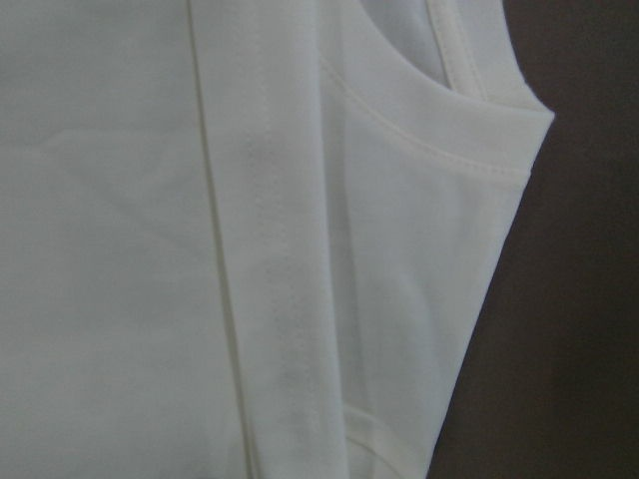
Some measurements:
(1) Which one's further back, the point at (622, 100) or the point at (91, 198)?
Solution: the point at (622, 100)
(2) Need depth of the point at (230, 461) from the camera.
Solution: approximately 148 mm
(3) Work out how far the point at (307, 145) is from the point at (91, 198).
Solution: approximately 67 mm
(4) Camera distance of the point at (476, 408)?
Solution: approximately 168 mm
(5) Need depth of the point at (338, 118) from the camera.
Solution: approximately 149 mm
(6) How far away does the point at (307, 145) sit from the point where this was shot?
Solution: approximately 148 mm
